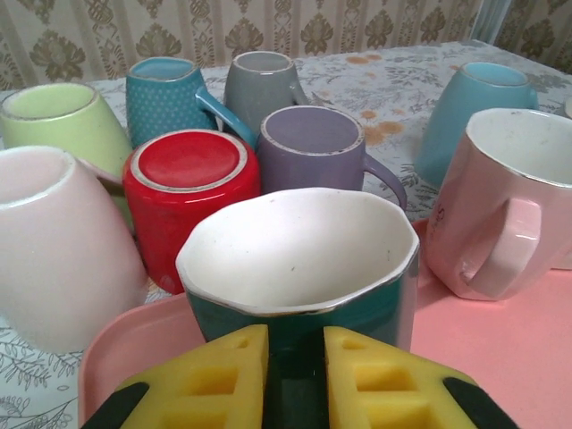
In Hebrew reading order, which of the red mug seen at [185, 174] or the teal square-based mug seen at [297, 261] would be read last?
the red mug
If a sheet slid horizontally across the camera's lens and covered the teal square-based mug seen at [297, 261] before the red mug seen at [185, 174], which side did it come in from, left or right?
right
